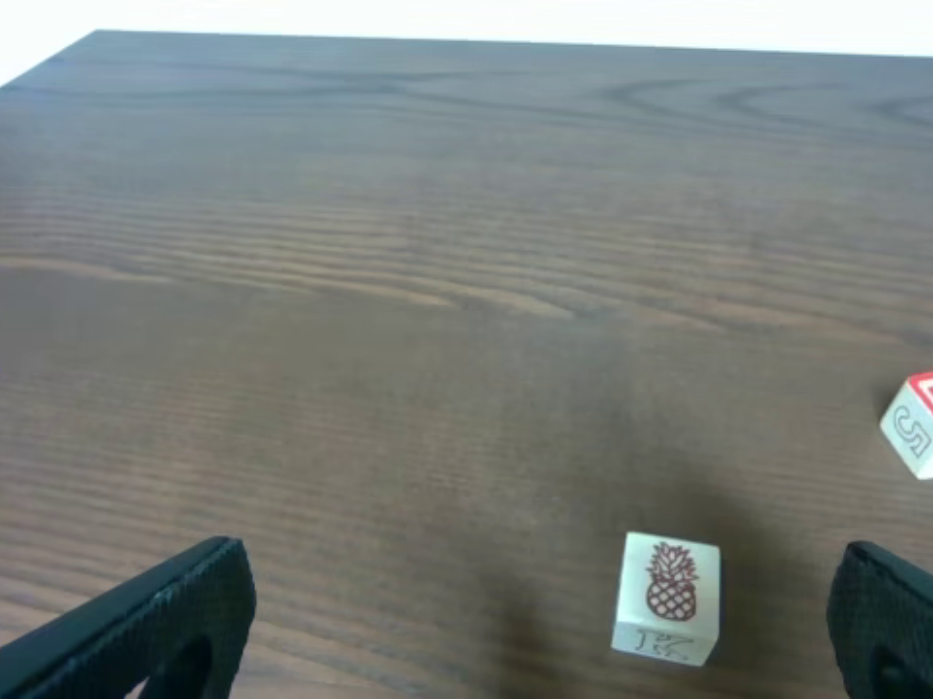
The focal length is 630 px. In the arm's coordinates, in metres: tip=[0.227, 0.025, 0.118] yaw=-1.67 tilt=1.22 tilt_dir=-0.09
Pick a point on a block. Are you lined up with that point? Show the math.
Block: at (667, 630)
Where the gripper would land, going straight down: below the picture
Error right in the picture ≈ 0.039 m
Error up in the picture ≈ 0.028 m
Picture right, in the arm's axes = (cos(yaw), sin(yaw)) = (cos(-1.67), sin(-1.67)) = (-0.099, -0.995)
Picture up, in the arm's axes = (-sin(yaw), cos(yaw)) = (0.995, -0.099)
Move = error right × picture right + error up × picture up = 0.039 × (-0.099, -0.995) + 0.028 × (0.995, -0.099) = (0.024, -0.042) m
New position = tip + move = (0.227, 0.025) + (0.024, -0.042) = (0.251, -0.017) m
Distance to move = √(0.024² + (-0.042)²) = 0.048 m
Lined up (within 0.02 m)? 0.048 ≥ 0.02, so no
